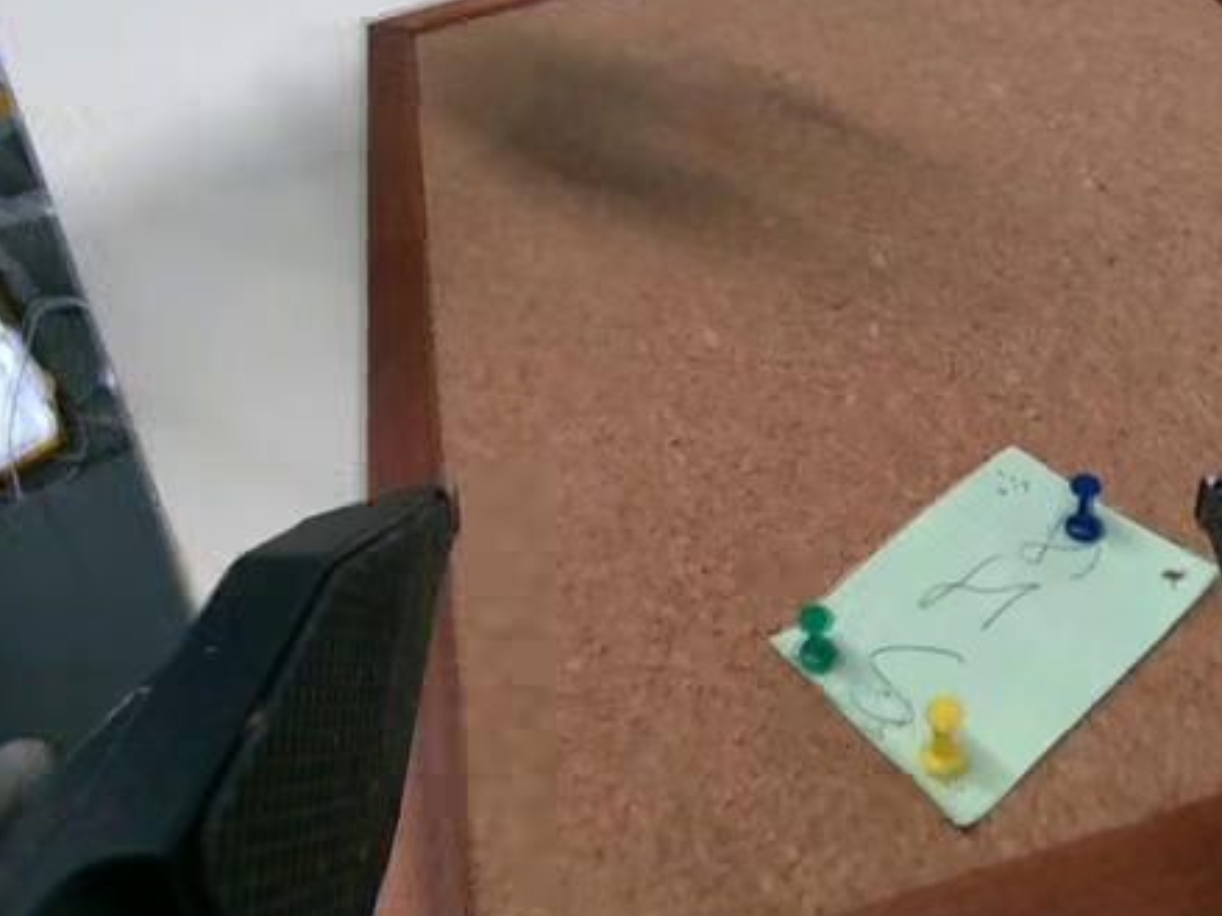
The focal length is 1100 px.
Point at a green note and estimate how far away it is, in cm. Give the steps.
Location: (1017, 619)
Edges: (910, 524), (1091, 705)
Size in pixels = √((1091 − 910)² + (705 − 524)²) = 256 px
True size ≈ 5.0 cm
Distance from the camera = focal length × true size / size in pixels = 1100 × 5.0 / 256 = 21.5 cm
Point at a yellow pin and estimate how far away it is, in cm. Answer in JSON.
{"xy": [942, 753], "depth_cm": 18.6}
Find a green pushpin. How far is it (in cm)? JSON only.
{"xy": [819, 652], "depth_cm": 20.6}
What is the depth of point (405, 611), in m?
0.088
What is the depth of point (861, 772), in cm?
19.2
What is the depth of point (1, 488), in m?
1.313
